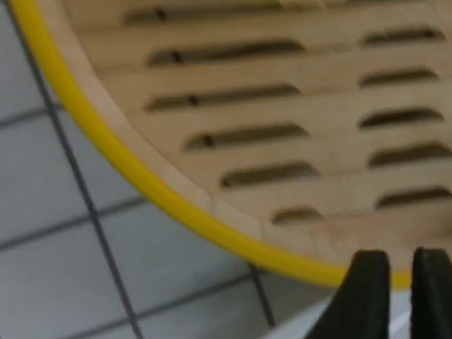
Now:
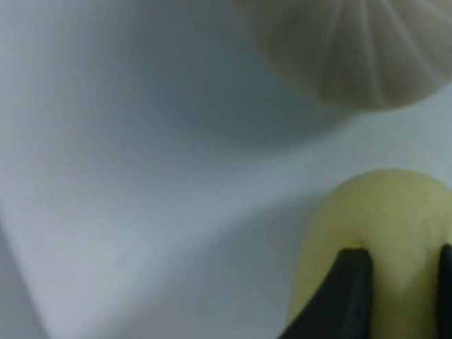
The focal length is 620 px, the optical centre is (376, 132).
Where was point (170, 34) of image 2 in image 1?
out of view
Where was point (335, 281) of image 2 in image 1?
on the gripper
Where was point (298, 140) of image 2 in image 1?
out of view
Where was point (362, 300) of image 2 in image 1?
on the gripper
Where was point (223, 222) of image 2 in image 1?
out of view
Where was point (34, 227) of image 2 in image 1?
out of view
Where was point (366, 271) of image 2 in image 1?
on the gripper
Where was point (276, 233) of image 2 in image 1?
out of view
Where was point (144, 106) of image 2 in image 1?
out of view
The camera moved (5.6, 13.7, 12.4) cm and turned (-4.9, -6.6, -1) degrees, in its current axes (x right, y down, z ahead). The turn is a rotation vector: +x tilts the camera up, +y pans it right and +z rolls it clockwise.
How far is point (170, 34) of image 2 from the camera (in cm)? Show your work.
Same point in image 1: out of view, so can't triangulate
Depth ≈ 14.2 cm
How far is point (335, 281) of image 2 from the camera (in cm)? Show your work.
Same point in image 1: it moves with the camera, so can't triangulate
Depth ≈ 9.9 cm
